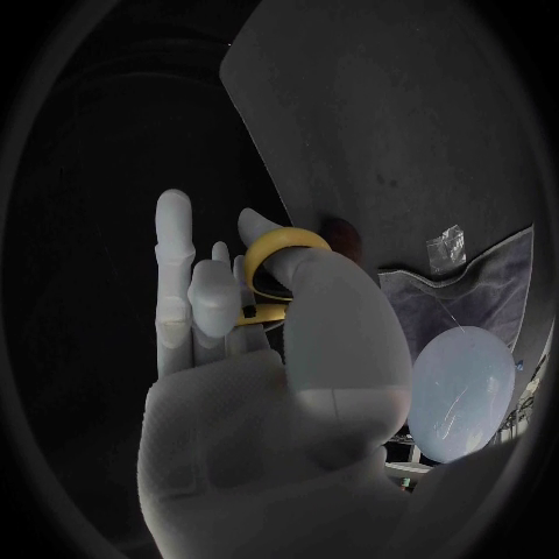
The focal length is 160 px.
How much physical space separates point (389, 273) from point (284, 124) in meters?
0.267

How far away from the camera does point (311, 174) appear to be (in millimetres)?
237

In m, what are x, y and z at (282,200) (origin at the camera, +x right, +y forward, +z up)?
(0.012, 0.298, 0.123)

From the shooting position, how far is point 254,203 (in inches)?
11.23

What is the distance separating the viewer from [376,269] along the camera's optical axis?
0.797 ft

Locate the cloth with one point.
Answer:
(466, 292)

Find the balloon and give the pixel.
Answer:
[465, 397]

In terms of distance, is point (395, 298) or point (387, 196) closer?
point (387, 196)

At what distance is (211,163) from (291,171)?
5.90 inches

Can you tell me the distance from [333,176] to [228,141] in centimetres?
20.2

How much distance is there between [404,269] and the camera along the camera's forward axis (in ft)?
0.689

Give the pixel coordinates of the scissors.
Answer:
[283,247]

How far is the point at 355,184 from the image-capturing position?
0.671ft

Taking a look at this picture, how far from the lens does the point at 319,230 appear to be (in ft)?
0.918

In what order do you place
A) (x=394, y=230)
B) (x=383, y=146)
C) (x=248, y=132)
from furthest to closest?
(x=248, y=132) → (x=394, y=230) → (x=383, y=146)

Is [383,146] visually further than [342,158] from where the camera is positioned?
No

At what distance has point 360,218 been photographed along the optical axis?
8.81 inches

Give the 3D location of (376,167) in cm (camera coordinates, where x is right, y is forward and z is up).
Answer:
(14.3, 17.4, 12.6)

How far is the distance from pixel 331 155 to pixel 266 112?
13.6 centimetres

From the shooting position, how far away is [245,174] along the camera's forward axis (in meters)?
0.271
